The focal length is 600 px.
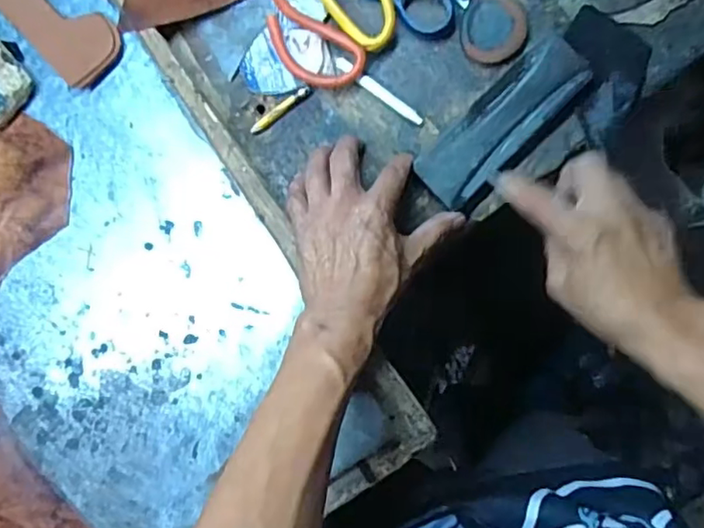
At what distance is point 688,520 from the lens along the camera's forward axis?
1.246m

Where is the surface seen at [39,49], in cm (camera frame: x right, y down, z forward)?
(-26.5, -18.2, 50.8)

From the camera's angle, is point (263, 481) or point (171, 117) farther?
point (171, 117)

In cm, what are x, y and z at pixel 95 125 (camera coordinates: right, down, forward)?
(-21.3, -11.5, 49.7)

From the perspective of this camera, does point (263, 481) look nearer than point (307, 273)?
Yes

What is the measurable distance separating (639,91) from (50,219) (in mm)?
488

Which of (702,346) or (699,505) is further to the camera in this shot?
(699,505)

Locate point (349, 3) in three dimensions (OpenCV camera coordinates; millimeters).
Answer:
(-2, -212, 490)

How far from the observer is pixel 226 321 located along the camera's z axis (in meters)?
0.466

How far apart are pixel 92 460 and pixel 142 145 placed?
0.256 meters

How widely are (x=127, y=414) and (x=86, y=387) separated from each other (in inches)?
1.64

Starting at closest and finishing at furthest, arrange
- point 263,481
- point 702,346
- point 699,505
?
point 263,481, point 702,346, point 699,505

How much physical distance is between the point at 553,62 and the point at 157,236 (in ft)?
1.114

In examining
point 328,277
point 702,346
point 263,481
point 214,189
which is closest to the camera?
point 263,481

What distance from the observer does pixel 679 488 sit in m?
1.245

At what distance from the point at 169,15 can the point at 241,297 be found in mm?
241

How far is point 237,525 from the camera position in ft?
0.992

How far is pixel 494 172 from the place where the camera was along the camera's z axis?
46.4 centimetres

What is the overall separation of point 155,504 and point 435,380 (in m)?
0.843

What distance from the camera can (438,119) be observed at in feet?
1.580

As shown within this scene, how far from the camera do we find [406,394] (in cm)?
44.3

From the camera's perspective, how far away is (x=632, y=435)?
127.4 cm

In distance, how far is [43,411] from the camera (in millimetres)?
490
